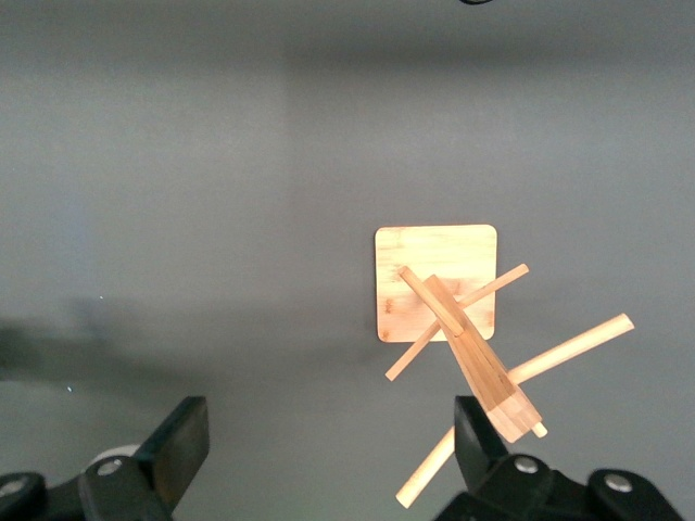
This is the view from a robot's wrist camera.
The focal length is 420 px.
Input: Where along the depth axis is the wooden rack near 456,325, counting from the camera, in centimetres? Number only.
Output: 36.0
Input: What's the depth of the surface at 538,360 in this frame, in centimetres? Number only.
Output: 26.5
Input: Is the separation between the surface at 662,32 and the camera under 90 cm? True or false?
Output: True.
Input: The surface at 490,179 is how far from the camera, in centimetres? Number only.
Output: 55.4
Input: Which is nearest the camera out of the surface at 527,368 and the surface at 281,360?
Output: surface at 527,368
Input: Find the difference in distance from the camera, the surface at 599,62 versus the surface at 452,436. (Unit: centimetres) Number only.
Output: 25.6
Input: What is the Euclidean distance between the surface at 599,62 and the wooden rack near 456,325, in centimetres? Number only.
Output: 41.2
